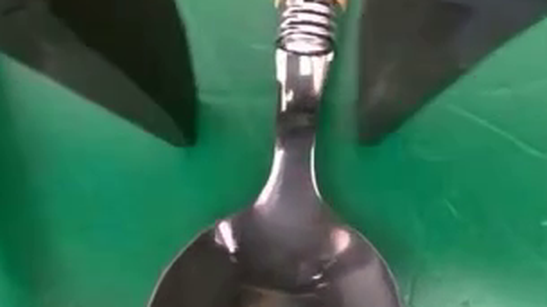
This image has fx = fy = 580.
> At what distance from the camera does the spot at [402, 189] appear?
Approximately 10.3 centimetres
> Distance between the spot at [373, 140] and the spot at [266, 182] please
Approximately 2.0 centimetres
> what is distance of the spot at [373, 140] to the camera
Approximately 10.0 centimetres
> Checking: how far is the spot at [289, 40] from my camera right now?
Approximately 10.2 centimetres
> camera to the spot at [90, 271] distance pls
Approximately 10.2 centimetres
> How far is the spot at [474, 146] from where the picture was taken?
Approximately 10.5 centimetres
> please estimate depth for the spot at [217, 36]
Approximately 11.5 centimetres
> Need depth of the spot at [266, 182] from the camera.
Approximately 10.5 centimetres
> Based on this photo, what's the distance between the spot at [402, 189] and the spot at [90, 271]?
Approximately 5.6 centimetres
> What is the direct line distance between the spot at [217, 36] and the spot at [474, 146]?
Approximately 5.2 centimetres
